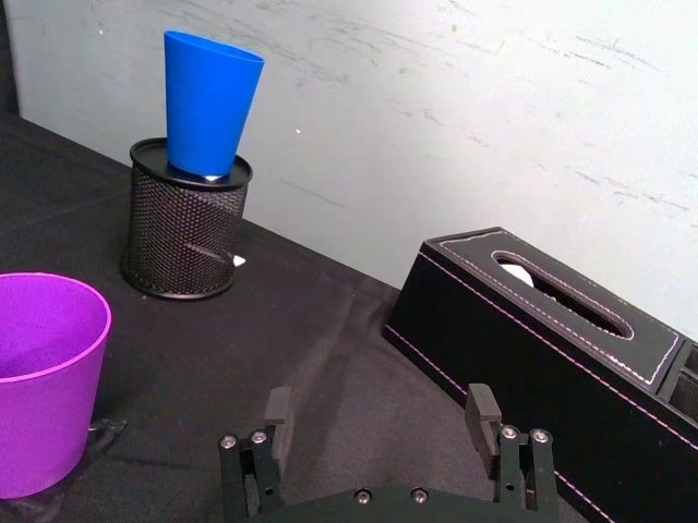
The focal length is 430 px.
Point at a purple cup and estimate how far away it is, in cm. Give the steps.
Location: (55, 318)
Edges: (55, 275), (55, 483)
Span in pixels = 483 − 275 = 208 px
Physical span ≈ 9.3 cm
Distance = focal length × physical span / span in pixels = 430 × 9.3 / 208 = 19.2 cm
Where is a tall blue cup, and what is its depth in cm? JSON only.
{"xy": [212, 76], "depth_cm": 25.7}
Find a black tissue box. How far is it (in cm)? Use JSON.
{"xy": [575, 364], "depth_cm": 25.3}
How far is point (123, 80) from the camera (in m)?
0.773
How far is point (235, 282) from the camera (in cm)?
36.3
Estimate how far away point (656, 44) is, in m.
0.497
